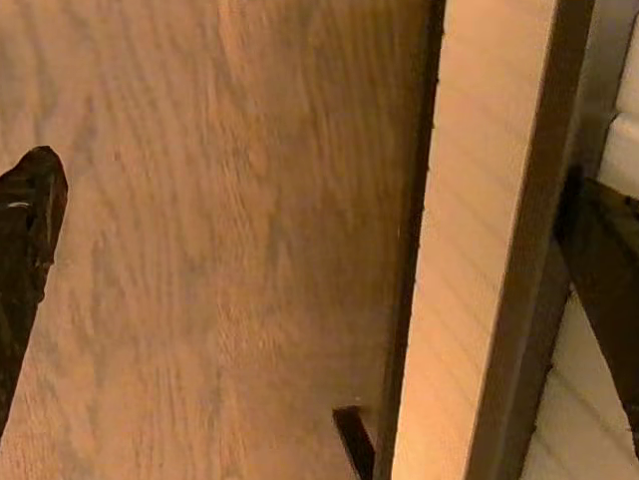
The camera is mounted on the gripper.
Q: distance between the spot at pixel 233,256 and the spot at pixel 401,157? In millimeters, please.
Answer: It's about 132mm.
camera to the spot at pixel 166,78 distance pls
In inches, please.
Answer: The depth is 14.4in.
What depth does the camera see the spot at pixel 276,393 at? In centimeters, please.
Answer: Depth: 51.1cm.
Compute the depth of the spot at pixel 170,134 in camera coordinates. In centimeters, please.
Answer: About 38.2cm.
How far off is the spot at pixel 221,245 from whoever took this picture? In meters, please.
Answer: It's 0.431m away.
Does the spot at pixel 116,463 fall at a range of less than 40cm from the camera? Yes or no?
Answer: No
